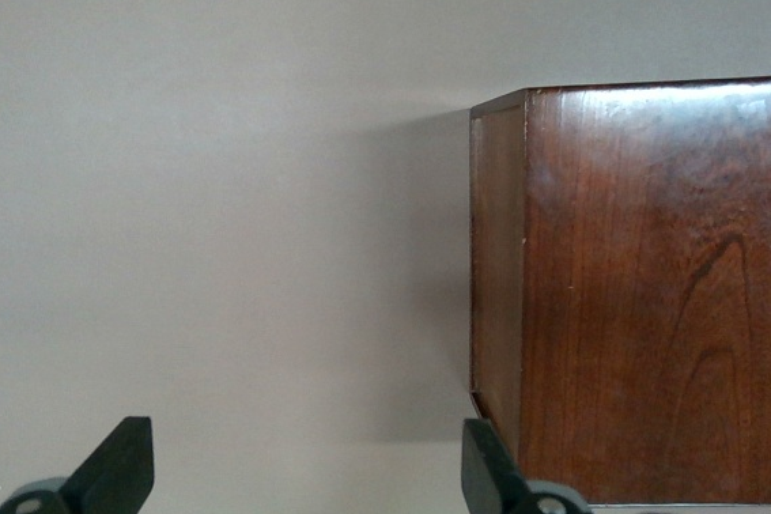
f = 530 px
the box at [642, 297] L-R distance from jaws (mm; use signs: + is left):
-244
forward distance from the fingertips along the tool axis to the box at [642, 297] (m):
0.243
